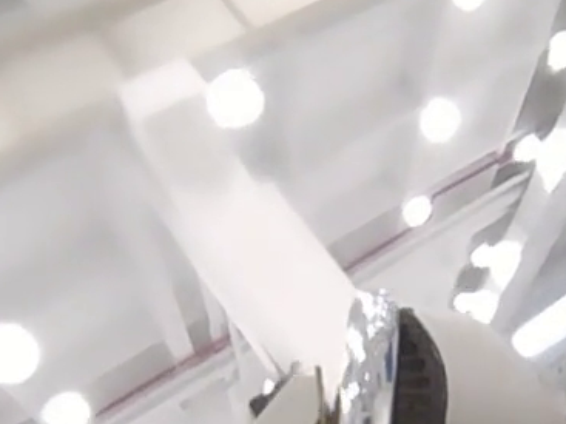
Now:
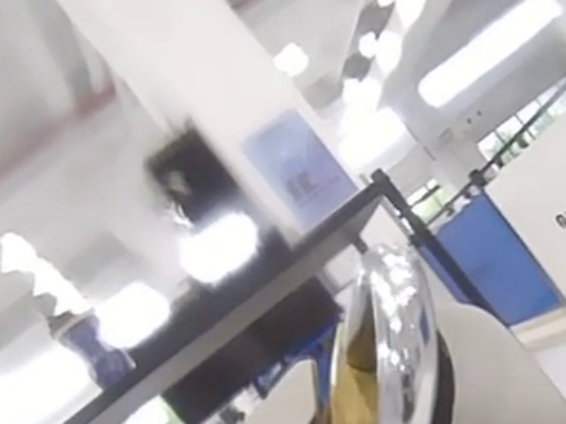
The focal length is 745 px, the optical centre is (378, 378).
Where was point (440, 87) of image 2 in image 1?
[532, 339]
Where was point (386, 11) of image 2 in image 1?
[482, 273]
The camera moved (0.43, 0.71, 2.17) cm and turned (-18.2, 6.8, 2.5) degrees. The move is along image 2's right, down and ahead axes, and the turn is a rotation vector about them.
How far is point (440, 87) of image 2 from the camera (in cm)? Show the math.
In image 1: (532, 339)
Lens distortion: small
Without the rotation = (532, 339) rotated by (18.2, -6.8, -2.5) degrees = (441, 87)
Shift in x = 441 - 440 = 1 px, too small to triangulate
Depth by eye ≈ 580.9 cm
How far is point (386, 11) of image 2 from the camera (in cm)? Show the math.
In image 1: (482, 273)
Lens distortion: small
Without the rotation = (482, 273) rotated by (18.2, -6.8, -2.5) degrees = (388, 10)
Shift in x = 388 - 386 = 2 px, too small to triangulate
Depth by eye ≈ 567.9 cm
